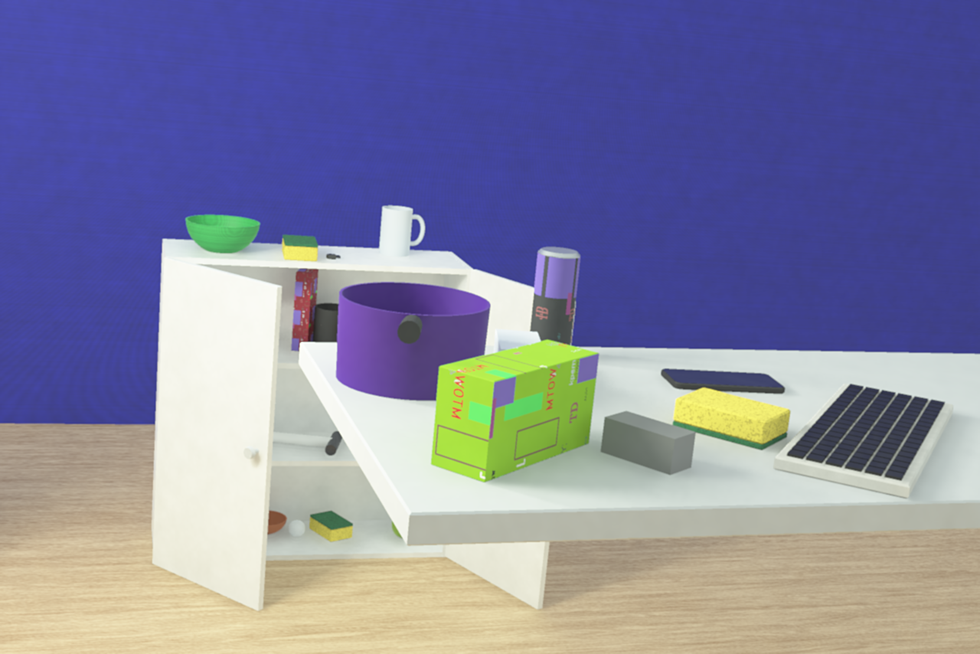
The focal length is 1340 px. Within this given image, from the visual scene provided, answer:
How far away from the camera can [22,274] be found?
12.522 ft

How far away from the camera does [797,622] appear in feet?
10.061

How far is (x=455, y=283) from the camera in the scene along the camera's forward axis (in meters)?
3.190

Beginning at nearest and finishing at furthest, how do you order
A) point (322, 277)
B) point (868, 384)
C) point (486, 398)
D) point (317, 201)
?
point (486, 398)
point (868, 384)
point (322, 277)
point (317, 201)

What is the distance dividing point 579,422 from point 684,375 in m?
0.337

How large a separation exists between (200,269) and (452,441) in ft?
5.645

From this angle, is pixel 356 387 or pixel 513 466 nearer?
pixel 513 466

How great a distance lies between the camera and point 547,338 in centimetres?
166.9

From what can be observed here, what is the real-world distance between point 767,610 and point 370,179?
1.737 m

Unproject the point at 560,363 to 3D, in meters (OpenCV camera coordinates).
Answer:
(0.067, 0.035, 1.275)

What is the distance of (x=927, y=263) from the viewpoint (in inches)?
180.80

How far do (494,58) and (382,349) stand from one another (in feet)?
8.938

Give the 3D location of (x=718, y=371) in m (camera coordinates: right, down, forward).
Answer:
(0.283, 0.055, 1.664)

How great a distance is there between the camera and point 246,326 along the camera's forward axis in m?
2.772

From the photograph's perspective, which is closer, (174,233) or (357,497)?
(357,497)

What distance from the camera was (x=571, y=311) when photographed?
167.2cm

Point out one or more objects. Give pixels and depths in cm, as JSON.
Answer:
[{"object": "phone", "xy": [722, 380], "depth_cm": 161.8}, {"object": "box", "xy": [513, 408], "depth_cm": 122.2}]

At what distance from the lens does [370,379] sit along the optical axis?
4.744 ft
